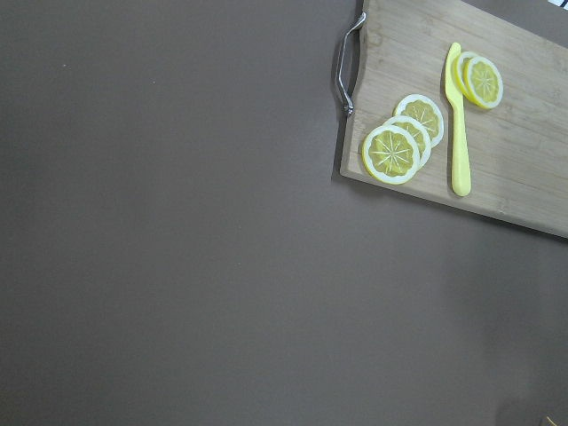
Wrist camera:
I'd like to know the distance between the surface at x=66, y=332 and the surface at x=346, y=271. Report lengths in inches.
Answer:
9.4
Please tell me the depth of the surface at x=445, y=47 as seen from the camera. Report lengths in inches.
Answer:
17.8
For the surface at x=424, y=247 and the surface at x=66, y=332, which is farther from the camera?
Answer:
surface at x=424, y=247
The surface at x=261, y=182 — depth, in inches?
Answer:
14.8
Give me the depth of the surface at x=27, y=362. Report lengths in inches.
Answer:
11.7
